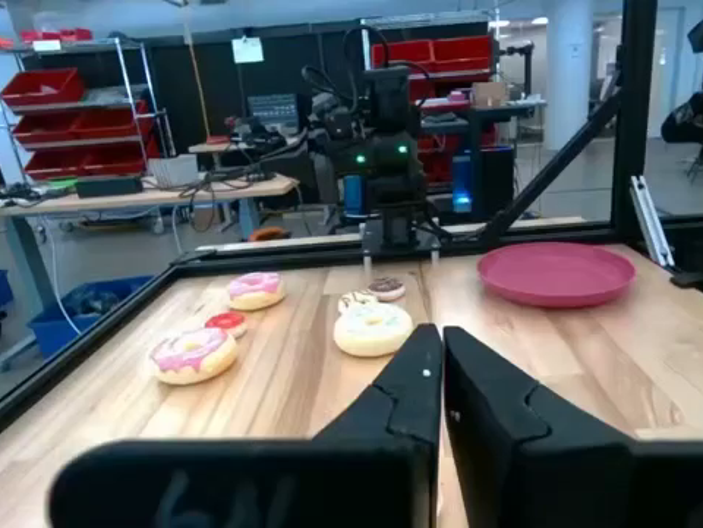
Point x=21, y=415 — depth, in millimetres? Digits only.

465

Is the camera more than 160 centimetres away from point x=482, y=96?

Yes.

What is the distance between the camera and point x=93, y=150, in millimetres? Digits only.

3874

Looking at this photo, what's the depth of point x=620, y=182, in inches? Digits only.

26.8

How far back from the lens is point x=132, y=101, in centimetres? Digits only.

375.5

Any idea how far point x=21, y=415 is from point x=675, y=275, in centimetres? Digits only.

73.2

